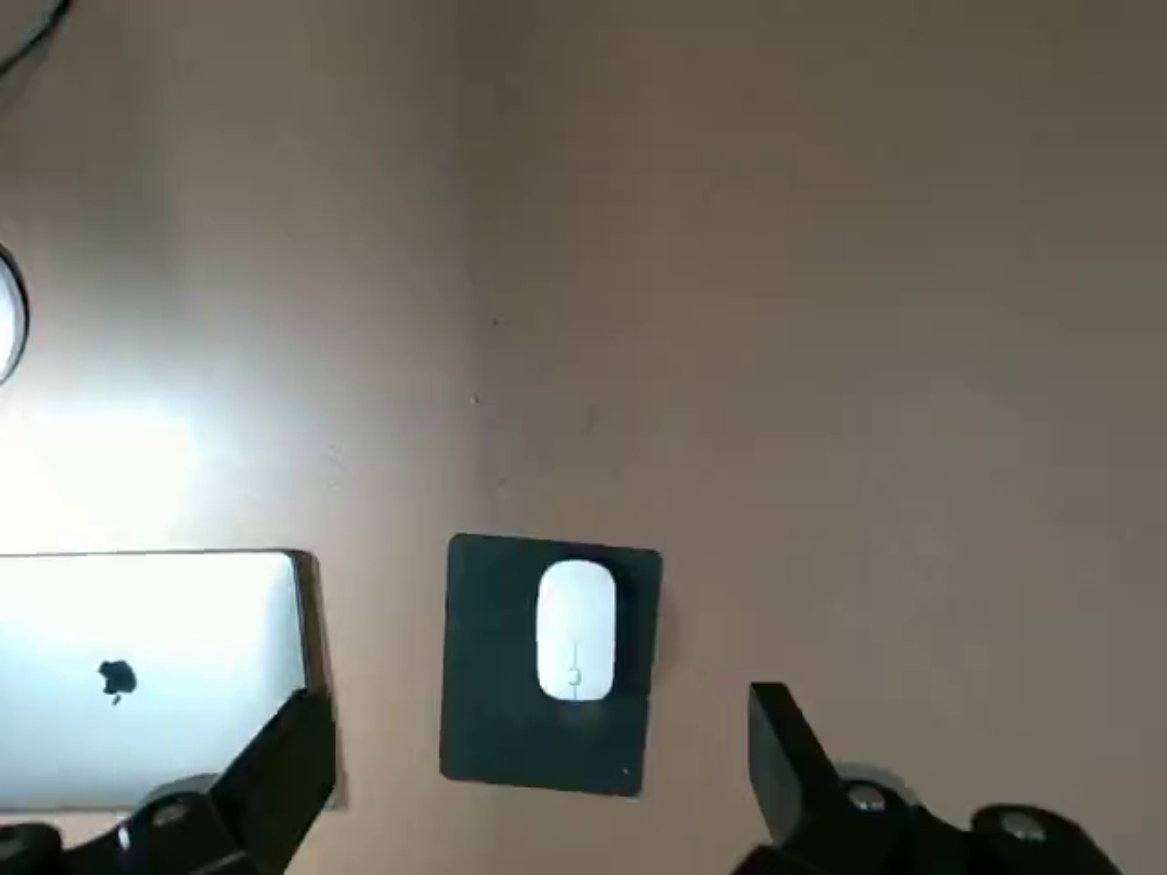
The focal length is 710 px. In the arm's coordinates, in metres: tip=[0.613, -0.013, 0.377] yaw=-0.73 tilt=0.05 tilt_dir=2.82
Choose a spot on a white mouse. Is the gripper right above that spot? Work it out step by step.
White mouse: at (577, 587)
Where the gripper would land: (600, 446)
Error right in the picture ≈ -0.018 m
Error up in the picture ≈ -0.105 m
Picture right, in the arm's axes = (cos(yaw), sin(yaw)) = (cos(-0.73), sin(-0.73)) = (0.745, -0.667)
Picture up, in the arm's axes = (-sin(yaw), cos(yaw)) = (0.667, 0.745)
Move = error right * picture right + error up * picture up = -0.018 * (0.745, -0.667) + (-0.105) * (0.667, 0.745) = (-0.083, -0.066) m
New position = tip + move = (0.613, -0.013) + (-0.083, -0.066) = (0.530, -0.079) m
Distance to move = sqrt((-0.083)^2 + (-0.066)^2) = 0.106 m
Lined up (within 0.02 m)? 0.106 >= 0.02, so no
